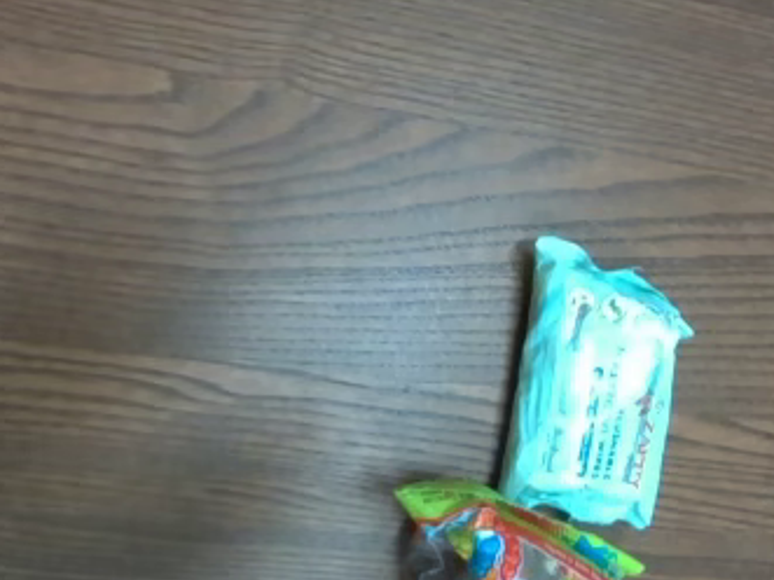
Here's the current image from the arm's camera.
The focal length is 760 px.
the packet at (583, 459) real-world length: 11.3 centimeters
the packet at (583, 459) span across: 6.9 centimeters
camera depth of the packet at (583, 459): 34.1 centimeters
